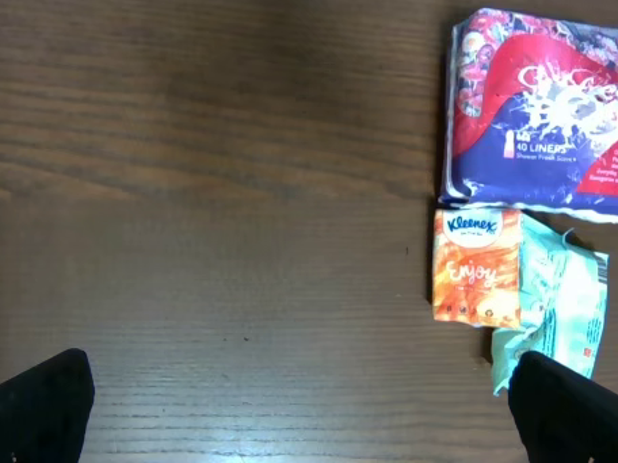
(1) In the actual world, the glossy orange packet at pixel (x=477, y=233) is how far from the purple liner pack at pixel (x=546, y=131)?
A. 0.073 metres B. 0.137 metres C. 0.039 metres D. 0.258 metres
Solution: A
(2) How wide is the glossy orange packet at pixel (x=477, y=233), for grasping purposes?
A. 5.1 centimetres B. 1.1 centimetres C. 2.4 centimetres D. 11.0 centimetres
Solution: A
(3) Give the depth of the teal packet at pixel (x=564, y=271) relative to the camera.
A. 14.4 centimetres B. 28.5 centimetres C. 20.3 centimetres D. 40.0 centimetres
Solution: B
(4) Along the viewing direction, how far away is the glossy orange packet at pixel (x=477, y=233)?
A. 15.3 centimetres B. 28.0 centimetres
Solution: B
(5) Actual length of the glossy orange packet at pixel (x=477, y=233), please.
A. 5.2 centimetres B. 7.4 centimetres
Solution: B
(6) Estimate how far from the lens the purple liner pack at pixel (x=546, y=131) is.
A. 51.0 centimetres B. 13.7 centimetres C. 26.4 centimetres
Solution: C
